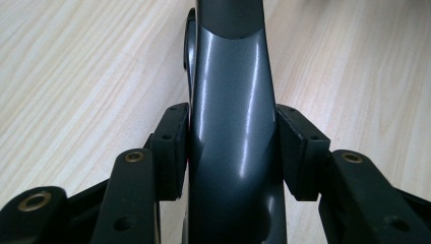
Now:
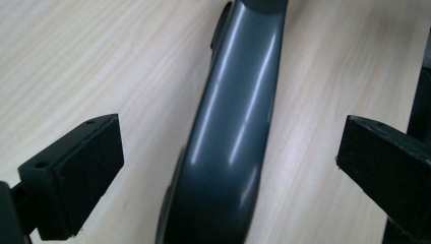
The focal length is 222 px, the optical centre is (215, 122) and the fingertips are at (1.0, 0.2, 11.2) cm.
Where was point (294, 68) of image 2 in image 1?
[326, 79]
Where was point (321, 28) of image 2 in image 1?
[351, 27]
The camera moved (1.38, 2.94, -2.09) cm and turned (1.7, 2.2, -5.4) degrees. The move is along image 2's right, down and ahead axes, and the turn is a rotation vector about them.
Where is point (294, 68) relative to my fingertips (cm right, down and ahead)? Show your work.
In image 1: (326, 79)
Lens distortion: small
Corrected for the turn = (326, 79) rotated by (-1.7, -2.2, 5.4) degrees = (318, 96)
Parallax in y = 96 − 68 = 28 px
Pixels from centre = 96 − 122 = -26 px
Depth = (focal length × move down − pixels from centre × move ahead) / parallax = (222 × 2.94 − (-26) × (-2.09)) / 28 = (652.68 − 54.34) / 28 = 598.34 / 28 = 21.4 cm
Right of the camera = (x − centre x) × depth / focal length = (294 − 215) × 21.4 / 222 = 7.6 cm
Down from the camera = (y − centre y) × depth / focal length = (68 − 122) × 21.4 / 222 = -5.2 cm
Offset = (right, down, depth) − fingertips = (7.6, -5.2, 21.4) − (1.0, 0.2, 11.2) = (6.6, -5.4, 10.2) cm
Between the fingers? no
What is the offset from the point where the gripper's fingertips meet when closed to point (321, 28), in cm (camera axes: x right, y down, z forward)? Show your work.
In image 1: (351, 27)
Lens distortion: small
Corrected for the turn = (351, 27) rotated by (-1.7, -2.2, 5.4) degrees = (346, 49)
Parallax in x = 346 − 321 = 25 px
Pixels from centre = 346 − 215 = 131 px
Depth = (focal length × move right − pixels from centre × move ahead) / parallax = (222 × 1.38 − 131 × (-2.09)) / 25 = (306.36 − (-273.79)) / 25 = 580.15 / 25 = 23.2 cm
Right of the camera = (x − centre x) × depth / focal length = (321 − 215) × 23.2 / 222 = 11.1 cm
Down from the camera = (y − centre y) × depth / focal length = (28 − 122) × 23.2 / 222 = -9.8 cm
Offset = (right, down, depth) − fingertips = (11.1, -9.8, 23.2) − (1.0, 0.2, 11.2) = (10.1, -10.0, 12.0) cm
Between the fingers? no
